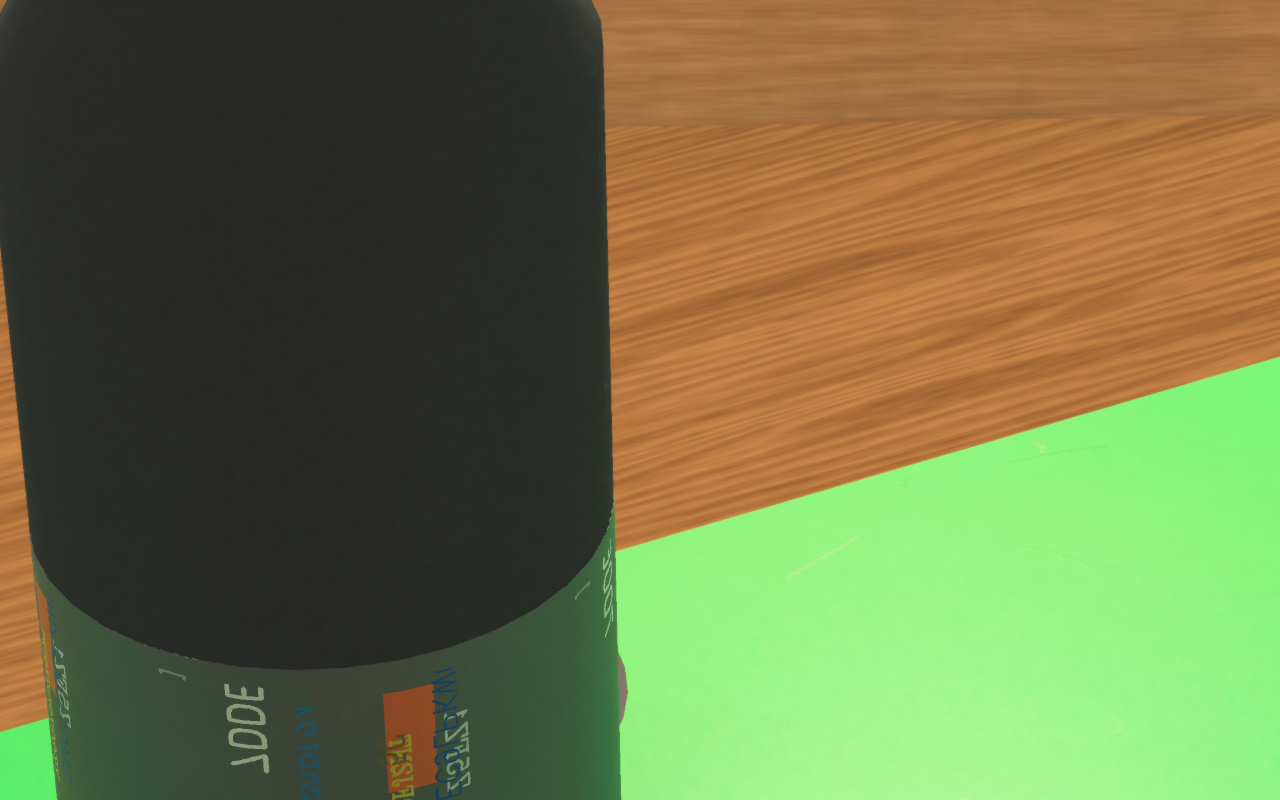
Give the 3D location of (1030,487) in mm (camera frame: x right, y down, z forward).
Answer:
(82, 18, 983)

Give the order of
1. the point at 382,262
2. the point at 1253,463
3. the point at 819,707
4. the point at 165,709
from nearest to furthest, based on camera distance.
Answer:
the point at 382,262
the point at 165,709
the point at 819,707
the point at 1253,463

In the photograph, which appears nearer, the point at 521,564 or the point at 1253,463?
the point at 521,564

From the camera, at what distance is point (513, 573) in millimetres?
671

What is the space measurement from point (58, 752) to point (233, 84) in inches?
5.22

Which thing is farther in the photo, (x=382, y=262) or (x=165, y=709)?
(x=165, y=709)

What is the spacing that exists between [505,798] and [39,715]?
1783 mm

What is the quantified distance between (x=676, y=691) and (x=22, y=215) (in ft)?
0.989

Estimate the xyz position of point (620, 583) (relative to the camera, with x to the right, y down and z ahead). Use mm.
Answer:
(-4, 38, 956)

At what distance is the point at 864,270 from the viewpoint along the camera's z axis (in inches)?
110.90

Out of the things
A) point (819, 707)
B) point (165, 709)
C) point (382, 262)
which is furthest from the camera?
point (819, 707)

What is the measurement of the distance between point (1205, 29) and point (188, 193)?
2.361 metres

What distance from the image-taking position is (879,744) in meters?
0.907

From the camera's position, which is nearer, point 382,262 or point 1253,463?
point 382,262

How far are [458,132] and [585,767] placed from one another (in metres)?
0.119

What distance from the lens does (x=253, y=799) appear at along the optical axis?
0.679m

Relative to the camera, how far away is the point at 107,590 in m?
0.671

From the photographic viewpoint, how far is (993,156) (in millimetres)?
2933

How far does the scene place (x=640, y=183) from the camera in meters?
2.911

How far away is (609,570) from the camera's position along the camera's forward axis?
699 mm

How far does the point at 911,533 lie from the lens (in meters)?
0.969

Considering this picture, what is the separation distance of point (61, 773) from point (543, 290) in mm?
119

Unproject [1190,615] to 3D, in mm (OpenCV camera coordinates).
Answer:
(111, 44, 943)
